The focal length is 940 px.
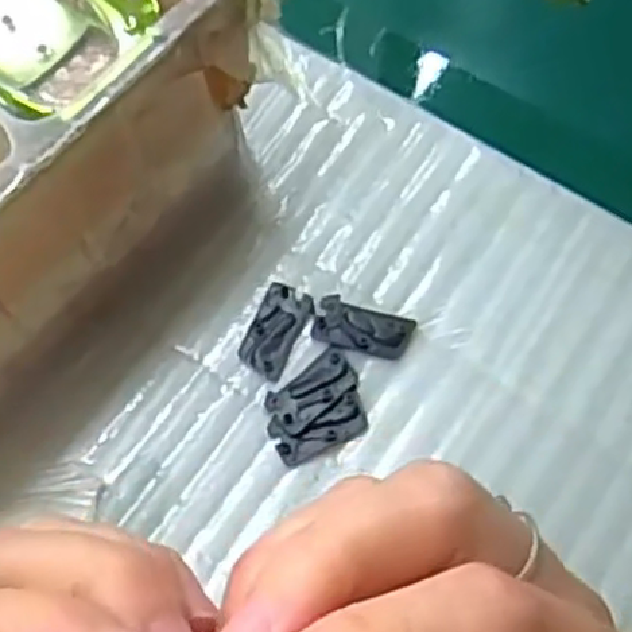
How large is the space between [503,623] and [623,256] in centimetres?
24.5

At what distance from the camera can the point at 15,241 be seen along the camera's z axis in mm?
255

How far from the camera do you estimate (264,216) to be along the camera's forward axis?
353mm

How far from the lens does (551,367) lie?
0.332 meters

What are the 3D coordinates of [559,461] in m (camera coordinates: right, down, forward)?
(0.082, 0.050, 0.322)

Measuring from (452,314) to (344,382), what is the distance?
4.6cm

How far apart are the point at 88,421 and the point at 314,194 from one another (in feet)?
0.388

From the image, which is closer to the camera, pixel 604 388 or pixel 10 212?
pixel 10 212

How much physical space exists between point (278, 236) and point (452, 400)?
87mm

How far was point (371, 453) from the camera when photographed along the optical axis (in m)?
0.318

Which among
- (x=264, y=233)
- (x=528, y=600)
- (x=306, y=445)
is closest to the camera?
(x=528, y=600)

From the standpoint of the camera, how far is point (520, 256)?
349mm

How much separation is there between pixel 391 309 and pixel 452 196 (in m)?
0.051

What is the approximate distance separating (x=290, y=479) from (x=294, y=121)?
141 mm

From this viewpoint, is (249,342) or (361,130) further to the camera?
(361,130)

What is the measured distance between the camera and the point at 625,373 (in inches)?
13.09

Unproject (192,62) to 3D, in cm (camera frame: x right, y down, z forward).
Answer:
(-3.6, -7.2, 27.2)

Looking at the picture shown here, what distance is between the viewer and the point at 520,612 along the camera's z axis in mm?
131

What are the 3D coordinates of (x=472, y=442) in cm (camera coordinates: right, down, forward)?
(5.2, 4.3, 32.2)

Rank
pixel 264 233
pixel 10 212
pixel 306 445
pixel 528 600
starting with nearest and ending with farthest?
pixel 528 600
pixel 10 212
pixel 306 445
pixel 264 233

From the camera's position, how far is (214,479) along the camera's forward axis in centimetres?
31.3

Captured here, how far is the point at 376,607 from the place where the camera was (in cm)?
12.6

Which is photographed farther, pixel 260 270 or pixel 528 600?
pixel 260 270
